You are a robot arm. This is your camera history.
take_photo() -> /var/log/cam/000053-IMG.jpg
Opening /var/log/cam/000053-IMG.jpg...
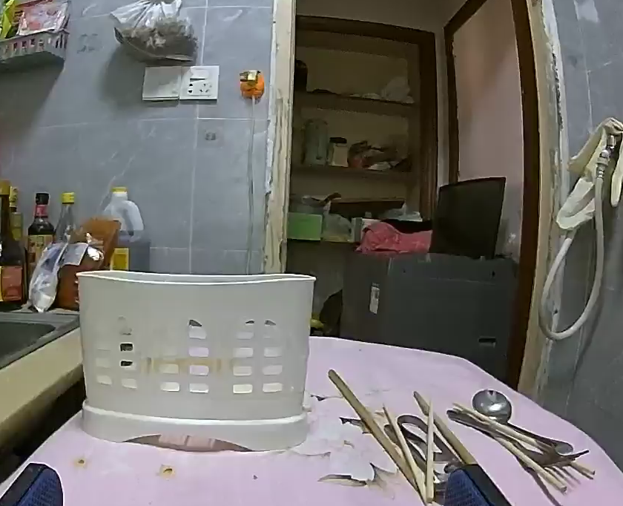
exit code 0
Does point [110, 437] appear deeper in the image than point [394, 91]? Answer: No
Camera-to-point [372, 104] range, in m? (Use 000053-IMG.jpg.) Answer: 2.33 m
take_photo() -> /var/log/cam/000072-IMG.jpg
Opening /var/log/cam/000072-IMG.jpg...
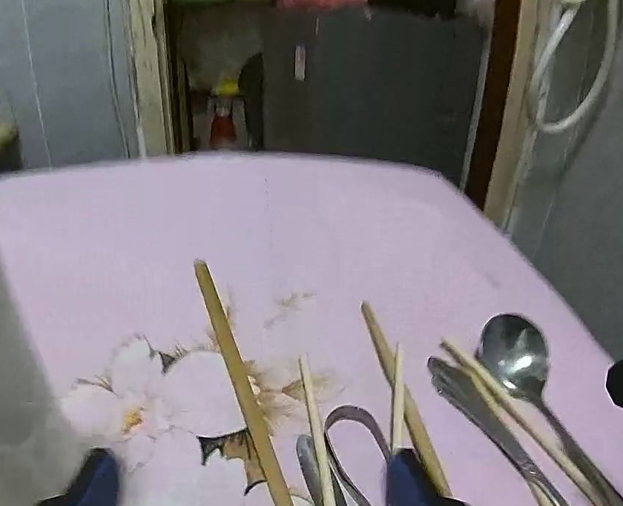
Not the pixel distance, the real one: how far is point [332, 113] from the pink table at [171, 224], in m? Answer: 0.91 m
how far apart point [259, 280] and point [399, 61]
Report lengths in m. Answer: 1.03 m
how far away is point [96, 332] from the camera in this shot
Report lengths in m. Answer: 0.22 m
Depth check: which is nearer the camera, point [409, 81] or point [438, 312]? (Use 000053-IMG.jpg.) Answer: Point [438, 312]
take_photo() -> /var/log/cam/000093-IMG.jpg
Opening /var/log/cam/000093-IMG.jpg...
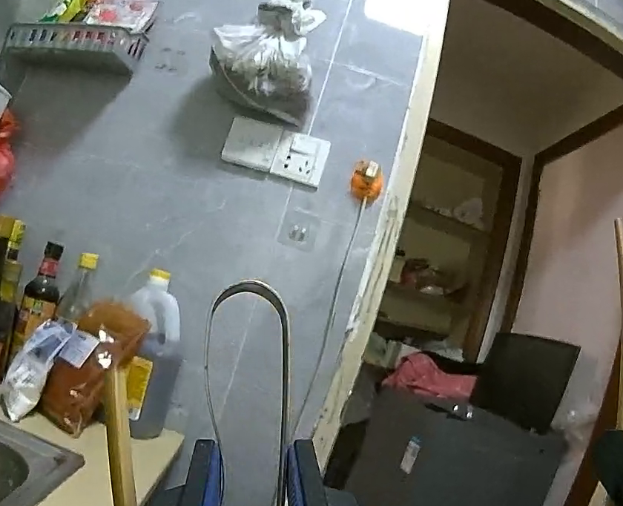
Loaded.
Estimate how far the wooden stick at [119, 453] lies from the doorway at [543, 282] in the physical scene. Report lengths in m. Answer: 1.91 m
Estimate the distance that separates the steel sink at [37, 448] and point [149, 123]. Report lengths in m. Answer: 0.57 m
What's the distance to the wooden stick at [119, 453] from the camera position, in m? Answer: 0.11 m
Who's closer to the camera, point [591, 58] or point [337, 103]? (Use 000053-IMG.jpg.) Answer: Point [591, 58]
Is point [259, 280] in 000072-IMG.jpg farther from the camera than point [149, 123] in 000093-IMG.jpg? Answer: No
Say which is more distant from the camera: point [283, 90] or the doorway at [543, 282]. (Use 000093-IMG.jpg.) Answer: The doorway at [543, 282]
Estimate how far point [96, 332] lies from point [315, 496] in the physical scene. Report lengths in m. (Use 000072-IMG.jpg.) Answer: 0.14 m
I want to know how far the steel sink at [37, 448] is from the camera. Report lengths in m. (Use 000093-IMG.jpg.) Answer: 0.43 m
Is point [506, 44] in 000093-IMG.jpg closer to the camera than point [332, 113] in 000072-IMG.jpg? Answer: No
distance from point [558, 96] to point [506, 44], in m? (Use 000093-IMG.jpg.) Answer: 0.38 m
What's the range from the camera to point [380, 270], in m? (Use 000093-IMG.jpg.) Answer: 0.79 m
